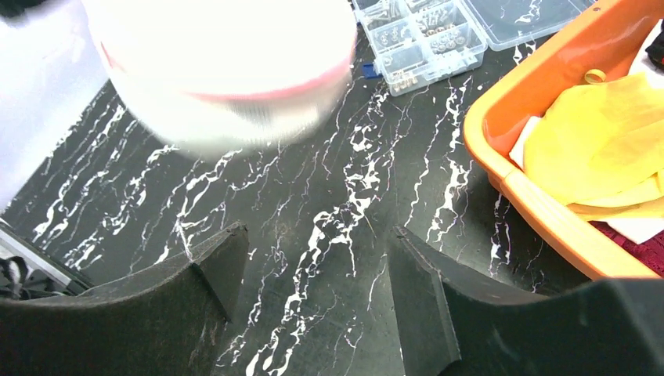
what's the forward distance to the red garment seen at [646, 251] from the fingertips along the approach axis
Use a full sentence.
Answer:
In the gripper's forward direction, the gap from the tips to the red garment seen at [646, 251] measures 5.6 centimeters.
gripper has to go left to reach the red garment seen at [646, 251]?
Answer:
no
